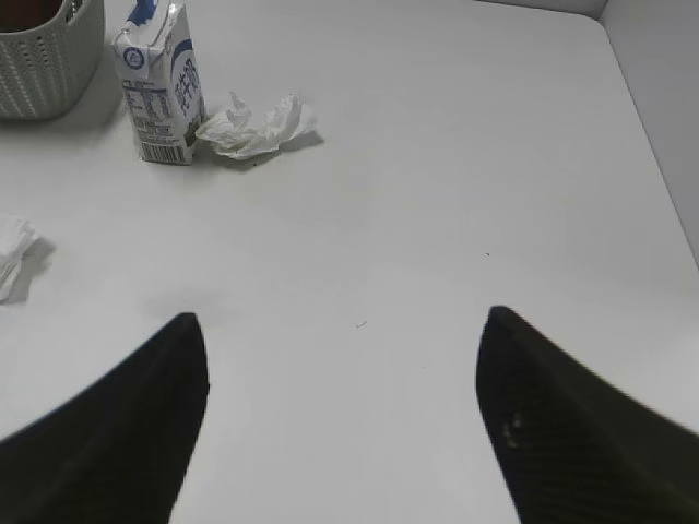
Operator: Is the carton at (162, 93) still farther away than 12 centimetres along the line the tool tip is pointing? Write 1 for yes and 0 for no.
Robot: 1
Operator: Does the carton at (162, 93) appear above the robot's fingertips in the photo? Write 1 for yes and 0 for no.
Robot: 1.
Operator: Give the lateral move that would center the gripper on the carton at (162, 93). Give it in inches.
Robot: 4.9 inches left.
